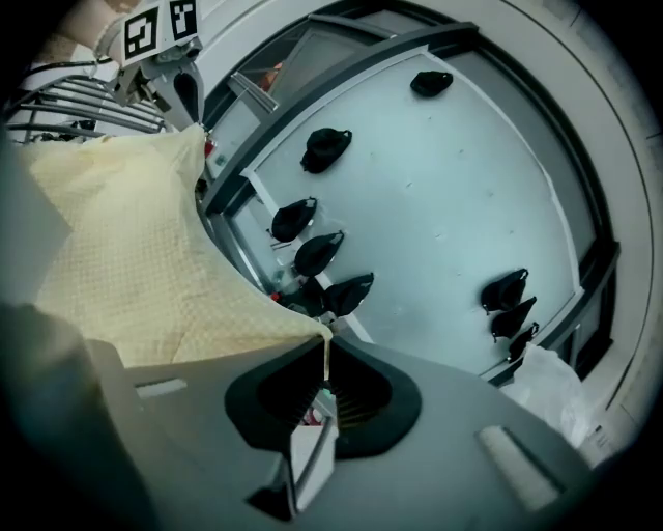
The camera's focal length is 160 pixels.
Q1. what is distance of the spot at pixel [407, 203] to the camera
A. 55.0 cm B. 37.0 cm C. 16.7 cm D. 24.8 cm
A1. A

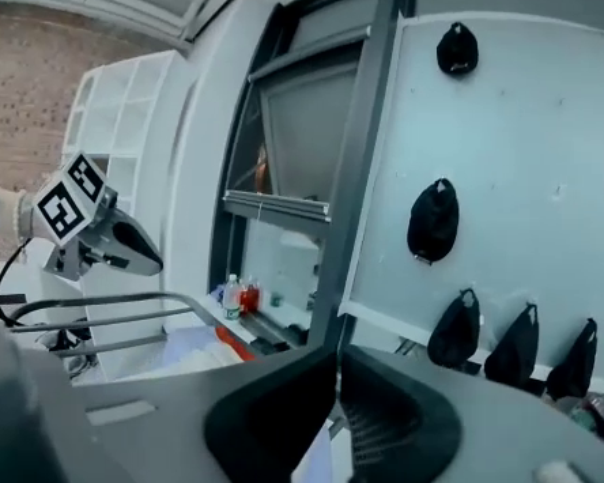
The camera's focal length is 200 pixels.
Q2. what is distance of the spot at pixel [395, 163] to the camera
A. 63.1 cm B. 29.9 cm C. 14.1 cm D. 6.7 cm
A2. A

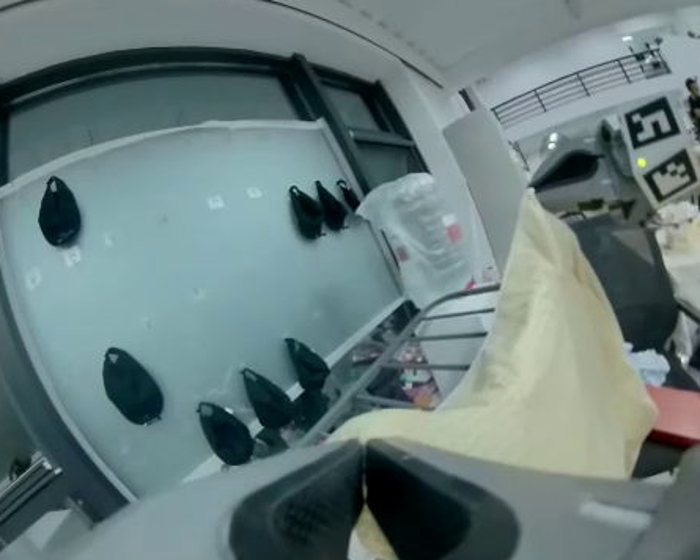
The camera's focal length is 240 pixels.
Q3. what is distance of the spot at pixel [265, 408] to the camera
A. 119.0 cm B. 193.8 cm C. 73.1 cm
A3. C

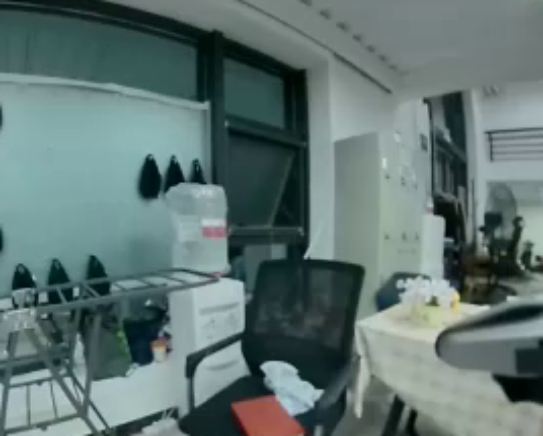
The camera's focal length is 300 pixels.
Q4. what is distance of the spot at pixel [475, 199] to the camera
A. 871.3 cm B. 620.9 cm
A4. B

